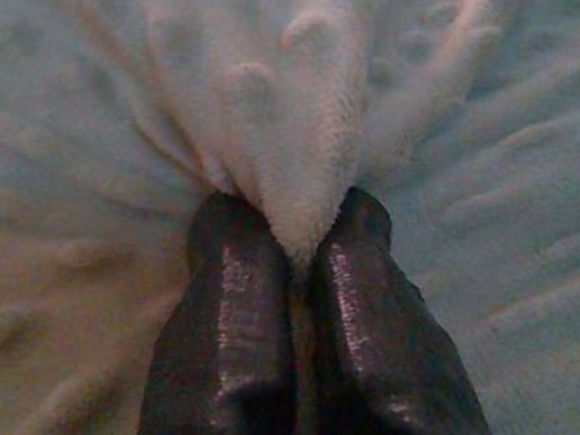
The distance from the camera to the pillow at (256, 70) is 90 millimetres.
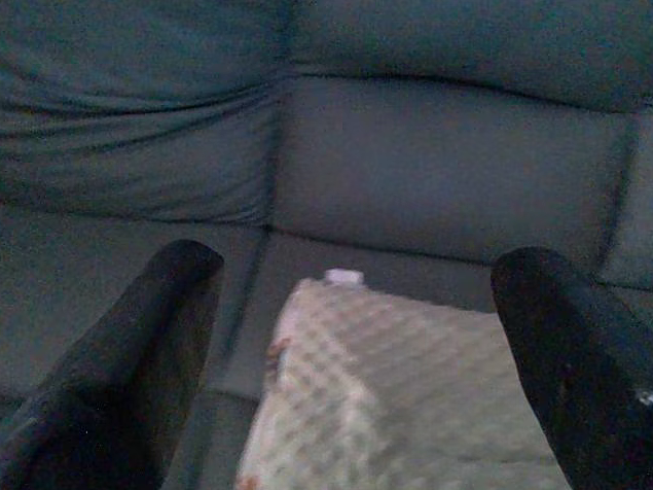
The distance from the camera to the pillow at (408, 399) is 338 millimetres.
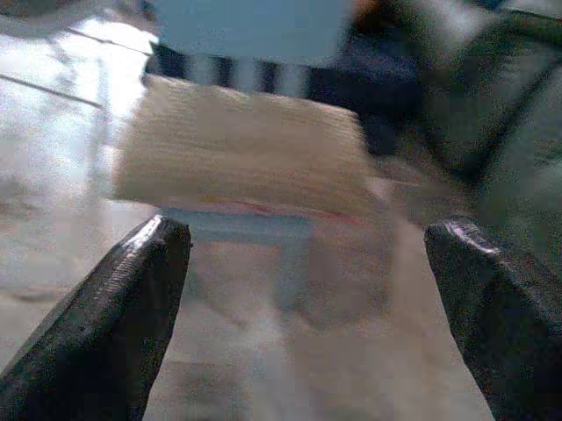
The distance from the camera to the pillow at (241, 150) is 554 millimetres.
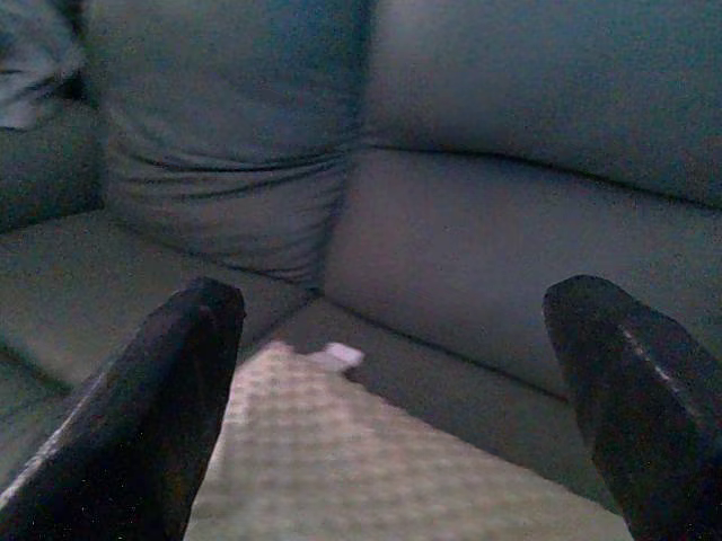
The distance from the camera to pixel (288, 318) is 633 millimetres.
